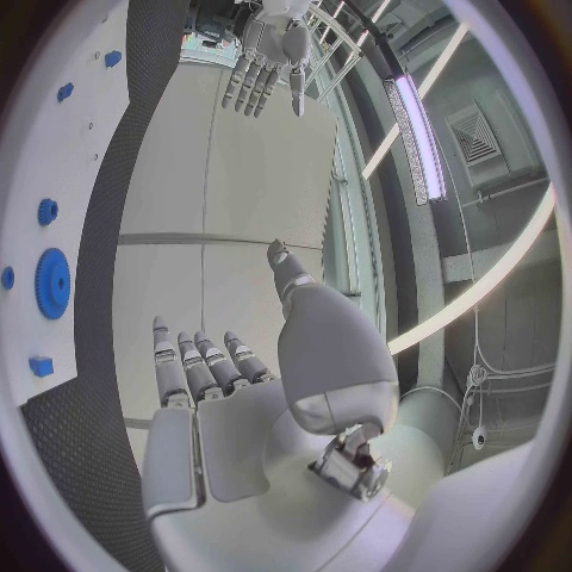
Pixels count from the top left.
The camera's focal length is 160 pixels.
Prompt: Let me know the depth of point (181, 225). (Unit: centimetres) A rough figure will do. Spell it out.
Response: sixty-four centimetres

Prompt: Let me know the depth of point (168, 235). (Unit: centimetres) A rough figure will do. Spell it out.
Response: sixty-one centimetres

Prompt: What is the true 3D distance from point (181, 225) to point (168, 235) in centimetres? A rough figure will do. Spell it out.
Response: seven centimetres

